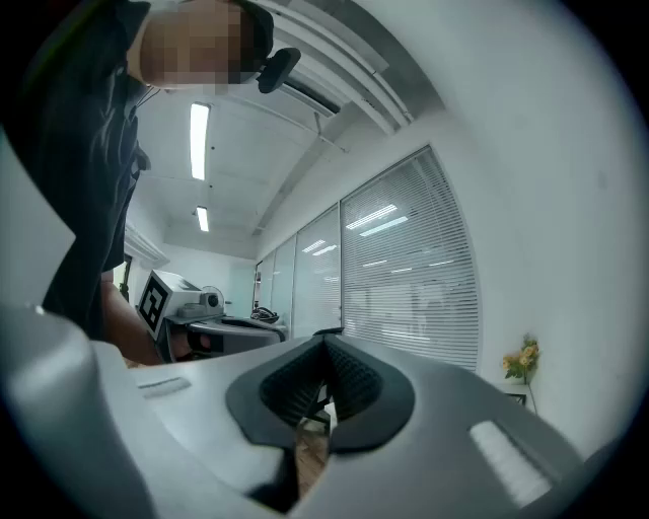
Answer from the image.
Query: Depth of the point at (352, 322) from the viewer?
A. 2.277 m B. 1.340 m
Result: B.
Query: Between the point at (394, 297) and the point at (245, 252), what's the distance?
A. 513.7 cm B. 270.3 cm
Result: A.
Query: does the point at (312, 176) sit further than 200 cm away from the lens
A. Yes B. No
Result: A.
